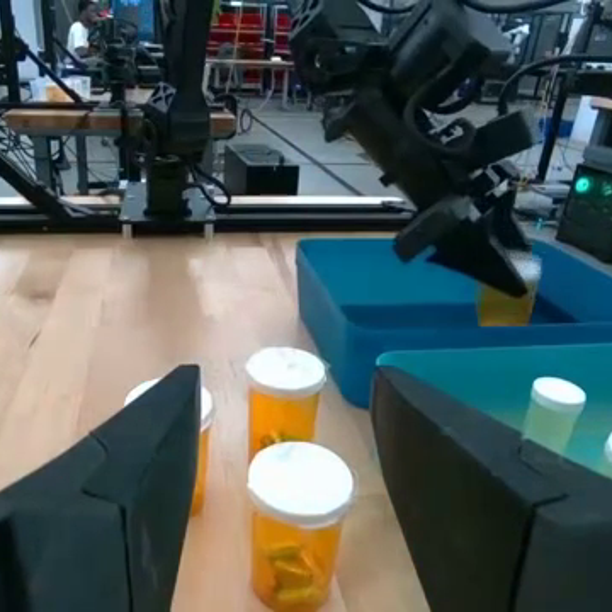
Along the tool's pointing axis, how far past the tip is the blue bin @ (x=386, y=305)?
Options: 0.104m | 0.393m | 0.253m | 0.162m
0.393m

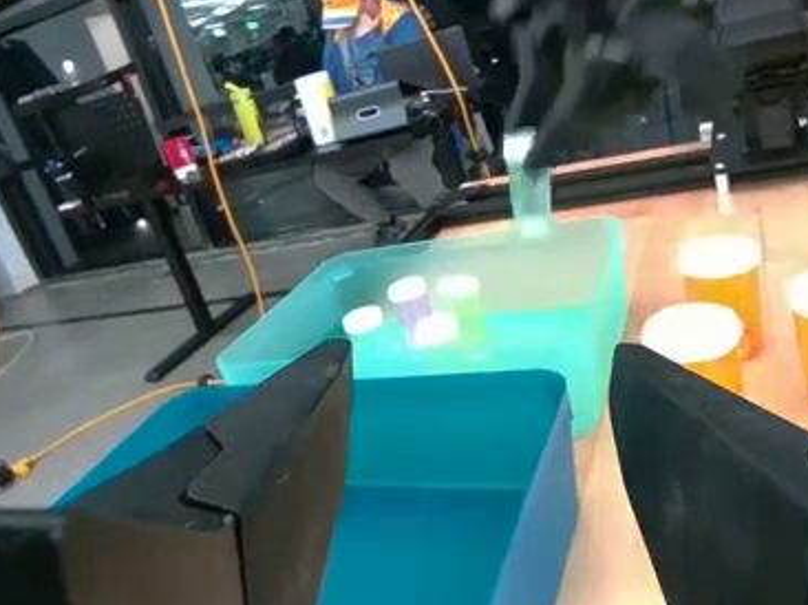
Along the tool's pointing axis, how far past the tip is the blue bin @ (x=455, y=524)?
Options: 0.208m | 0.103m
0.208m

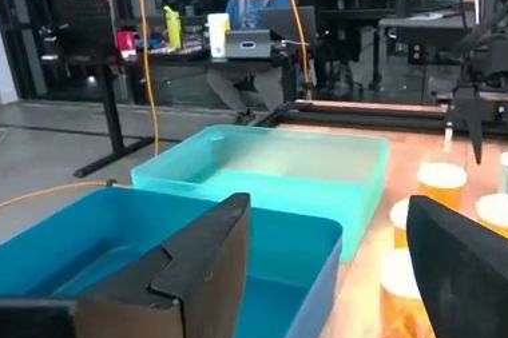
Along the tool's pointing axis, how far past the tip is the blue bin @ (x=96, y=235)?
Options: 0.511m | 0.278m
0.278m

